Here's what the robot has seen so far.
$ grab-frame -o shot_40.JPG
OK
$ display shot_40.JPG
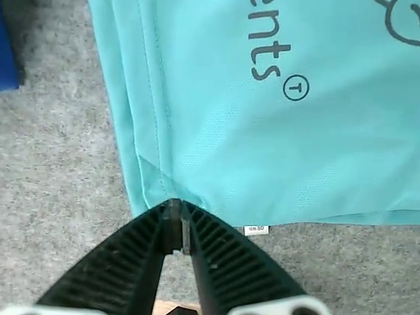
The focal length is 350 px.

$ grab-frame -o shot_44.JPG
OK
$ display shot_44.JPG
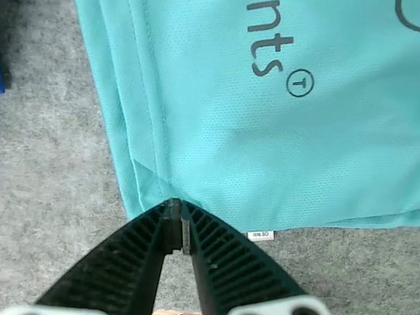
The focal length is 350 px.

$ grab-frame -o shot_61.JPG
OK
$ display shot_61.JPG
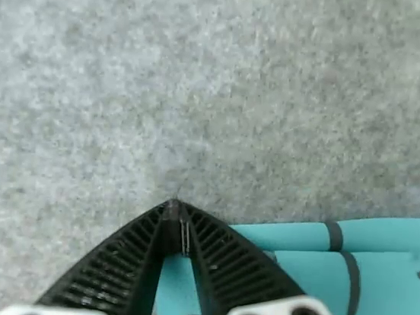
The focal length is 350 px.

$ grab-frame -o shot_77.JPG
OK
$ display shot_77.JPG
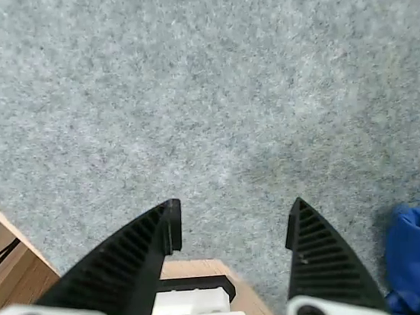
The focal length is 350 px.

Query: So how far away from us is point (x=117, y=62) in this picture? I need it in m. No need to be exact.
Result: 0.18 m
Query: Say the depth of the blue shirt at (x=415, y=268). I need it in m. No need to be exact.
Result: 0.21 m
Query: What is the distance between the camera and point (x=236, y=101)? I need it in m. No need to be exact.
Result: 0.19 m
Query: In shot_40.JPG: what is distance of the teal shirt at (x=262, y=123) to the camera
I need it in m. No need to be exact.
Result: 0.18 m
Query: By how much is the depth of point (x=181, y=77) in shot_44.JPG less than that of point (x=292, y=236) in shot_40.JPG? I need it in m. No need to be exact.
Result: 0.05 m
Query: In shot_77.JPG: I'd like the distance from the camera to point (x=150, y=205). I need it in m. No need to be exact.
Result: 0.21 m
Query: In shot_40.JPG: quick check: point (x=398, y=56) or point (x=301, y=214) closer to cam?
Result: point (x=398, y=56)
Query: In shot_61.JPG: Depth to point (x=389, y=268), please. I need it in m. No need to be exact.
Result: 0.13 m
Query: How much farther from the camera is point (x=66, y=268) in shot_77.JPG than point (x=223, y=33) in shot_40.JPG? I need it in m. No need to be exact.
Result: 0.07 m
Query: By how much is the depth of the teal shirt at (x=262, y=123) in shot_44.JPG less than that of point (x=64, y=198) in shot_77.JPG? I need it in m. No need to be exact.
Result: 0.04 m
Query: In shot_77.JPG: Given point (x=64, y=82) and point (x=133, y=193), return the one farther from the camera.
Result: point (x=133, y=193)
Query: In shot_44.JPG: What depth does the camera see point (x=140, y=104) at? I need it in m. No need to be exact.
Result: 0.16 m
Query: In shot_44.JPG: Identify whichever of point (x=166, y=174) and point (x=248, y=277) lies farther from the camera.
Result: point (x=166, y=174)
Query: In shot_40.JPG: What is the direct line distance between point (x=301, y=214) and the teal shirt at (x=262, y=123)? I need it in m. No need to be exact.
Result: 0.06 m
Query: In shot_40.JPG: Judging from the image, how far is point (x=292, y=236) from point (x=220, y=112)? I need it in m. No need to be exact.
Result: 0.09 m
